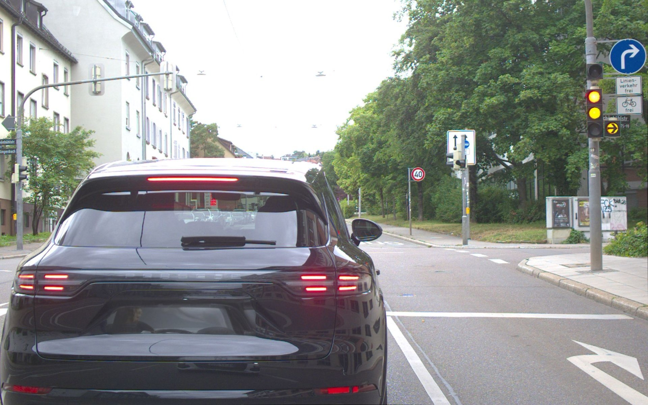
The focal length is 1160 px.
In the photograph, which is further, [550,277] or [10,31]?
[10,31]

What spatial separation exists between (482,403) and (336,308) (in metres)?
3.27

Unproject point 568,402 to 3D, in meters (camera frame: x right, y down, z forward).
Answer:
(1.78, 1.46, 8.36)

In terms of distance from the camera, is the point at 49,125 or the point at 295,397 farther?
the point at 49,125

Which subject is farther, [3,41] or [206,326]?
[3,41]

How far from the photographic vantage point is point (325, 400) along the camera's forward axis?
5.35m

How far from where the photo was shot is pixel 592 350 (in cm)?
1109

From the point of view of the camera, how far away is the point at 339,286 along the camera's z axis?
557 cm

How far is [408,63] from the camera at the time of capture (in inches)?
2090

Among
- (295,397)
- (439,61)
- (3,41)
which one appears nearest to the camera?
(295,397)

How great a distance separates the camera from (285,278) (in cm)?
535

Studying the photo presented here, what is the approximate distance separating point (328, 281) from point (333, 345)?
309 mm

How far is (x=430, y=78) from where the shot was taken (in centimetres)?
5391

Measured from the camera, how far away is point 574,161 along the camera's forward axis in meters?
43.3

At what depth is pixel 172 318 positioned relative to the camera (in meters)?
5.29

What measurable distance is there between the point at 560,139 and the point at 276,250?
37209mm

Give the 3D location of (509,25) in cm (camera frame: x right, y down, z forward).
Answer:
(705, -647, 4354)

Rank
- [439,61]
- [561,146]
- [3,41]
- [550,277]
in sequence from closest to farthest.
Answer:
[550,277] < [561,146] < [3,41] < [439,61]

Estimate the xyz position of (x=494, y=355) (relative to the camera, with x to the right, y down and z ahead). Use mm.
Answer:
(1589, 1439, 10667)

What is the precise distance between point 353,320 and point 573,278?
1390cm

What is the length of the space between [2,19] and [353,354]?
160 feet

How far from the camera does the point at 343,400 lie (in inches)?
211

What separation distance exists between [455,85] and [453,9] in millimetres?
10802
